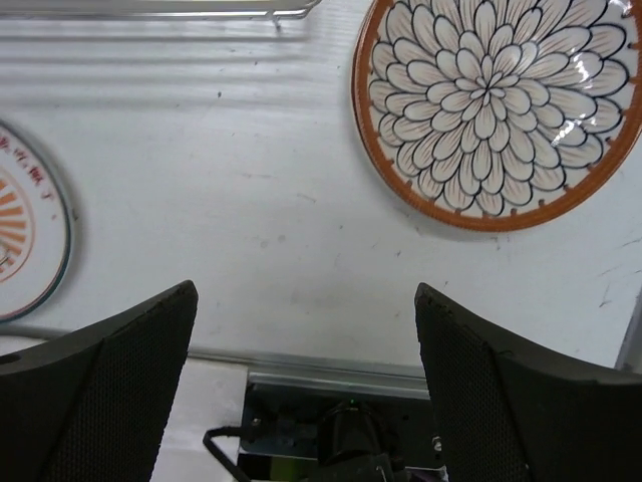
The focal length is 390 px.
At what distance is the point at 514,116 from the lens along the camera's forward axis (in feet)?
0.968

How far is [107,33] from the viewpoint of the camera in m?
0.288

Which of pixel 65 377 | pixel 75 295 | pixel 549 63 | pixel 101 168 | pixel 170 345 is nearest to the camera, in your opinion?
pixel 65 377

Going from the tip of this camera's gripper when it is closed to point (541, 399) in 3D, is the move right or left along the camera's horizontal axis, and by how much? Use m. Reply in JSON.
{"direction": "right", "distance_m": 0.042}

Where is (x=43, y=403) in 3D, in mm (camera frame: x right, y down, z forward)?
(-48, 27, 67)

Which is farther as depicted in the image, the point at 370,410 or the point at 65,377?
the point at 370,410

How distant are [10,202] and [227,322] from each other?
0.198m

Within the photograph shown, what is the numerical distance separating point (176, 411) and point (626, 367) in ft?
1.416

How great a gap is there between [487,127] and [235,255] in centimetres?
22.6

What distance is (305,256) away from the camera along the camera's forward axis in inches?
13.14

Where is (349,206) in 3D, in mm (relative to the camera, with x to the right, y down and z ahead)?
(23, -33, 323)

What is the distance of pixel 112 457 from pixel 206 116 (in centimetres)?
26.5

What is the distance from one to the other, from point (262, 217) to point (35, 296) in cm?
20.2

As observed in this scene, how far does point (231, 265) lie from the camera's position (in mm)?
333

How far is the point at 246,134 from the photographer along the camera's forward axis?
30.8 centimetres

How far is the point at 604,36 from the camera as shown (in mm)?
272

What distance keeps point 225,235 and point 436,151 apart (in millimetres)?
183

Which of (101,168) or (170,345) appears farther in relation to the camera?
(101,168)

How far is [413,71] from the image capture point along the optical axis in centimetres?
29.2

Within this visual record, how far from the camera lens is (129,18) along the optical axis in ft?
0.938

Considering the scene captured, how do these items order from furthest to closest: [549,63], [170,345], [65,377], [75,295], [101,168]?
[75,295], [101,168], [549,63], [170,345], [65,377]

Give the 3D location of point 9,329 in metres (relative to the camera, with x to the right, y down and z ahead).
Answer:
(-0.273, 0.072, 0.340)

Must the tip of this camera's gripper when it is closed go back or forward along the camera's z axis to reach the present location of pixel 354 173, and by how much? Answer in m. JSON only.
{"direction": "forward", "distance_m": 0.166}

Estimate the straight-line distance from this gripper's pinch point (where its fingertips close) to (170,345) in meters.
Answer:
0.051

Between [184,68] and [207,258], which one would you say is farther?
[207,258]

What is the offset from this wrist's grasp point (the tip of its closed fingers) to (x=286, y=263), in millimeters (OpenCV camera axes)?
(-23, -3, 185)

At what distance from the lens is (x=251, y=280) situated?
0.337 meters
